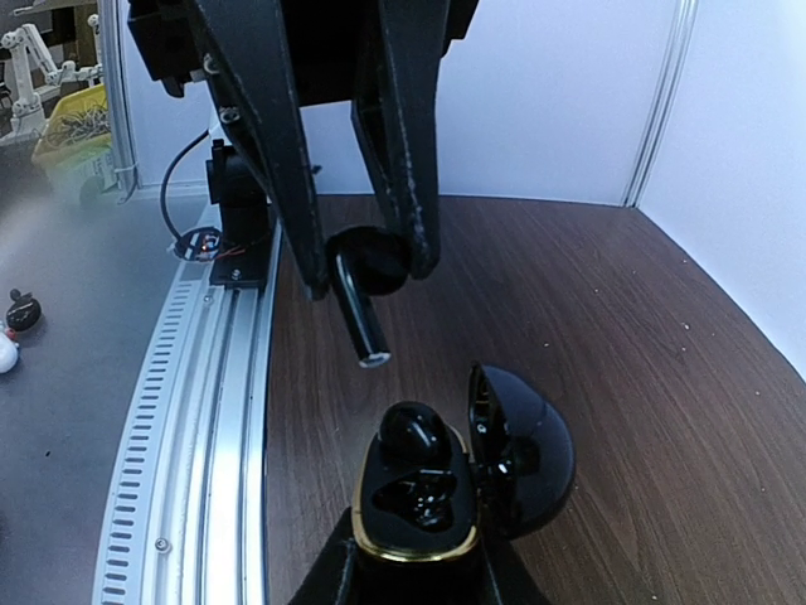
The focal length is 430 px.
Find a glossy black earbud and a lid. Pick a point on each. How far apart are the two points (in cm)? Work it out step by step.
Glossy black earbud: at (412, 435), depth ≈ 8.3 cm
Lid: at (522, 441), depth ≈ 7.1 cm
Gap in the image plane ≈ 1.9 cm
Depth gap = 8.3 - 7.1 = 1.2 cm
Distance = sqrt(gap in the image plane^2 + depth gap^2) = sqrt(1.9^2 + 1.2^2) = 2.2 cm
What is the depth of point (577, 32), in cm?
61.4
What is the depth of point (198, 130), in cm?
61.8
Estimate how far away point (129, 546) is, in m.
0.23
